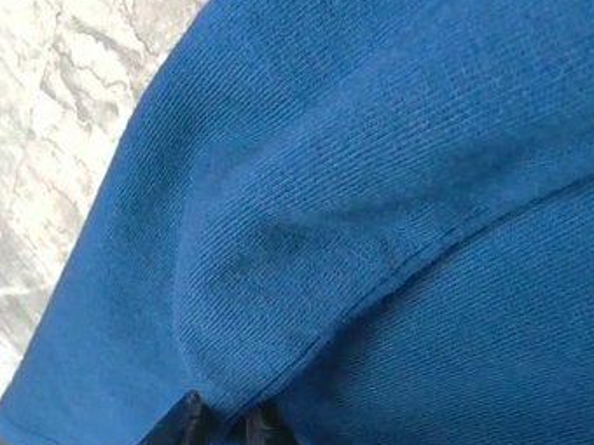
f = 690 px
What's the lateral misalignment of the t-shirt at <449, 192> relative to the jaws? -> I'd say 1.3 in to the right.
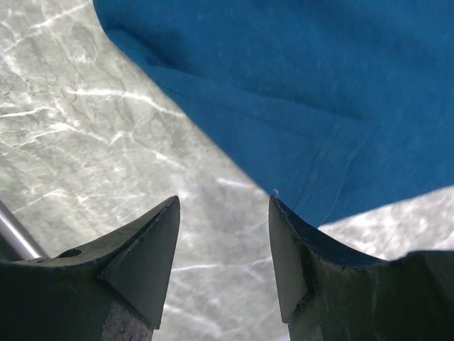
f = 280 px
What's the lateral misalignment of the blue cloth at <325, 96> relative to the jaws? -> I'd say 2.5 in to the right.
